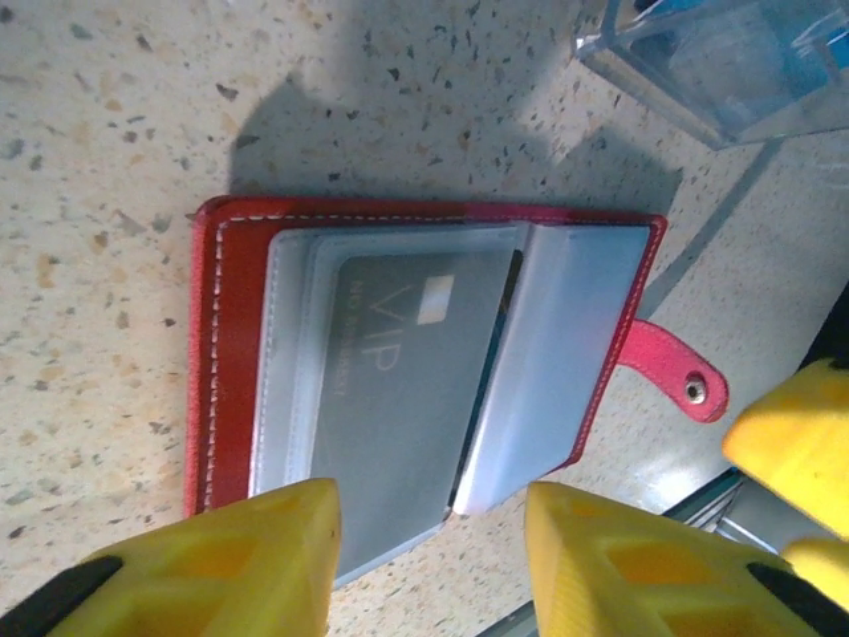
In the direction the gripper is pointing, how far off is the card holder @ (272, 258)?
About 12 millimeters

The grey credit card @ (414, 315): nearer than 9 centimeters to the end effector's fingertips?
Yes

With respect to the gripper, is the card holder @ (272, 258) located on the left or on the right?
Left

